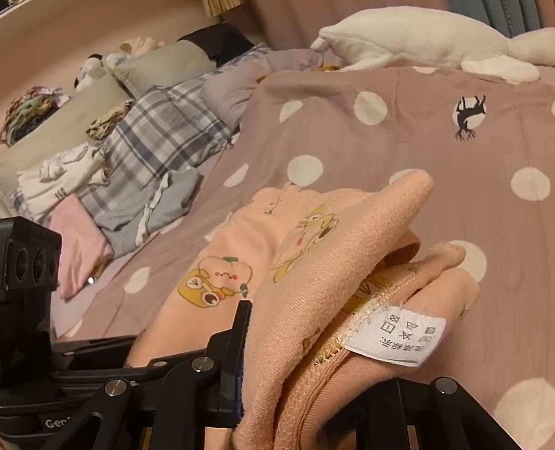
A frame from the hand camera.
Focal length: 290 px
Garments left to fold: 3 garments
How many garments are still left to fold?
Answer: There are 3 garments left to fold.
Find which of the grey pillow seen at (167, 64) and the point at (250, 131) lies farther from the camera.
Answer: The grey pillow seen at (167, 64).
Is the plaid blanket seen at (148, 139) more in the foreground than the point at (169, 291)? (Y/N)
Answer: N.
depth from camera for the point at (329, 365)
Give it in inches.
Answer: 2.7 in.
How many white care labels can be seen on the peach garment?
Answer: Just one
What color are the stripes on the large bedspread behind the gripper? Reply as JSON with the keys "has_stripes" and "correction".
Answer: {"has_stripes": false, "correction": "The bedspread has pale polka dots, not stripes."}
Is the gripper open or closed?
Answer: Closed on peach fabric
